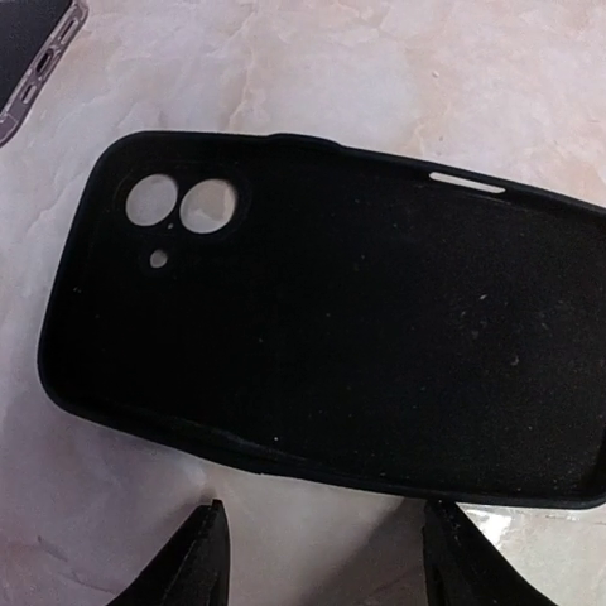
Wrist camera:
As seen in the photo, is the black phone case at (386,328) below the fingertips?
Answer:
no
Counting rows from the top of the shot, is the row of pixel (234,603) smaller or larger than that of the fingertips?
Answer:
larger
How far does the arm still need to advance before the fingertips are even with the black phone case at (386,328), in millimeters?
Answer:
27
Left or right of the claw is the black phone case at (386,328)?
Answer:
right
